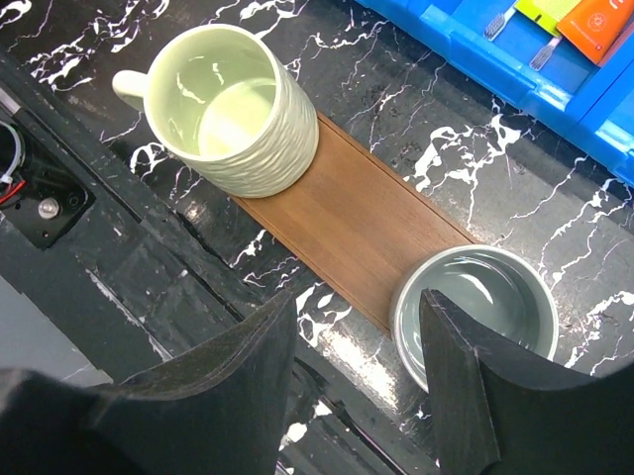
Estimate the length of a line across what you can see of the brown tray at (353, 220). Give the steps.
True size ~ 9.8 cm
Opposite edges: (313, 268), (395, 174)
Apparent size = sqrt((395 - 313)**2 + (268 - 174)**2) = 125 px
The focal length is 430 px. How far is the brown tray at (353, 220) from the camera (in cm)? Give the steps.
Distance = focal length * true size / apparent size = 430 * 9.8 / 125 = 33.7 cm
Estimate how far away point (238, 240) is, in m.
0.38
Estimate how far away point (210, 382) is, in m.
0.07
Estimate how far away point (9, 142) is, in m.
0.38
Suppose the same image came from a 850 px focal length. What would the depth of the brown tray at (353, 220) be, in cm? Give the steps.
Distance = focal length * true size / apparent size = 850 * 9.8 / 125 = 66.6 cm
